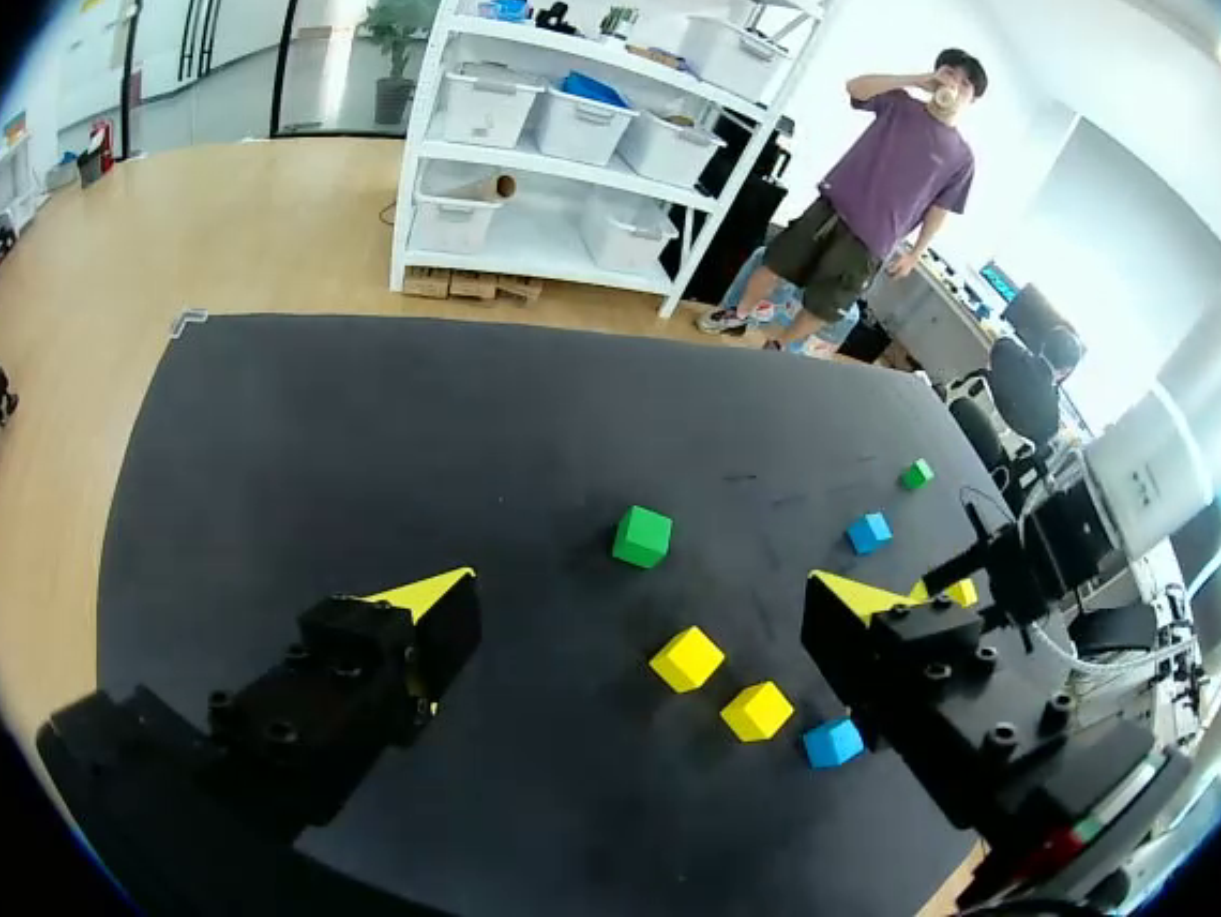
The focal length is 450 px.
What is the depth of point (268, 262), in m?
1.19
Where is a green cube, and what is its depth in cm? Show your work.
Position in the image: (645, 532)
Edge pixels: (634, 565), (652, 512)
Apparent size = sqrt((652 - 634)**2 + (565 - 512)**2) = 56 px
Actual size ~ 3.9 cm
Depth = focal length * actual size / apparent size = 450 * 3.9 / 56 = 31.3 cm
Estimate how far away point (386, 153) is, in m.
2.01
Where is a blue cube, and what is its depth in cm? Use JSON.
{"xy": [836, 740], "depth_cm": 23.0}
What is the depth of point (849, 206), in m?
1.30
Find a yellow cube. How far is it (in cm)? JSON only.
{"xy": [688, 658], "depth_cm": 24.5}
